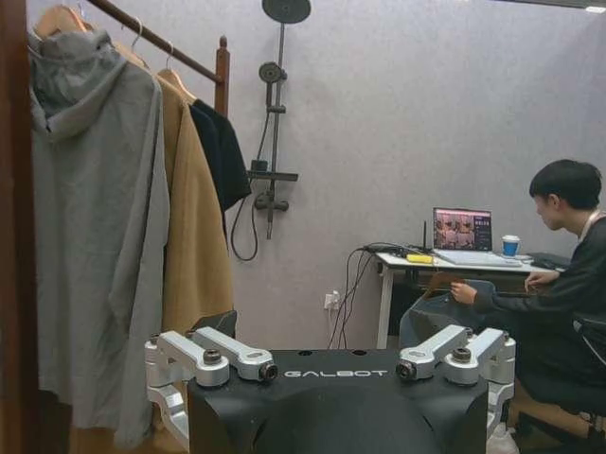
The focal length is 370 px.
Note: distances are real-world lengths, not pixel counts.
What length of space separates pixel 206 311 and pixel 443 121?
75.26 inches

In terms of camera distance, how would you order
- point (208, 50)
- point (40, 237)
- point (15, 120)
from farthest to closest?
1. point (208, 50)
2. point (40, 237)
3. point (15, 120)

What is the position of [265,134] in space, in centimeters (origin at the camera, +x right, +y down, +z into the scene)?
(-22.3, -54.3, 209.9)

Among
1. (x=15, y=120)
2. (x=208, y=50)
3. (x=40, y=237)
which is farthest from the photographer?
(x=208, y=50)

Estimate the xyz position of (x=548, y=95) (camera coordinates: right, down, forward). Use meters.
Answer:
(1.425, -0.799, 2.172)

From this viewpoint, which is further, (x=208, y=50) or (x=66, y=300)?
(x=208, y=50)

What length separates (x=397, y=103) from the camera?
2128mm

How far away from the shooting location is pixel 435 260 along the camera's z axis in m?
1.85

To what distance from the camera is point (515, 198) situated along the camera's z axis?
7.332 ft

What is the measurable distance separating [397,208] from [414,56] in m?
0.87

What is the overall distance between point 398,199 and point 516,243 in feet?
2.26

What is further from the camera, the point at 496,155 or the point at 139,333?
the point at 496,155

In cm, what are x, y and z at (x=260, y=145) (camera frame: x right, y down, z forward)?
(-25.0, -48.5, 210.3)

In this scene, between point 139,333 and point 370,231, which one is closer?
point 139,333

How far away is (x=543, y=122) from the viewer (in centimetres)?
219.0

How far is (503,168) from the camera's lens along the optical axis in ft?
7.25

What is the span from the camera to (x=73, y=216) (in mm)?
642

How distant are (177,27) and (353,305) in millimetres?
1843

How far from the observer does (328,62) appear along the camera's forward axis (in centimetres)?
208.0

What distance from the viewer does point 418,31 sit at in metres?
2.09

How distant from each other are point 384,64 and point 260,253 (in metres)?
1.28

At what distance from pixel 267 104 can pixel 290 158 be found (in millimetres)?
317

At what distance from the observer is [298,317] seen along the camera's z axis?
7.349 feet
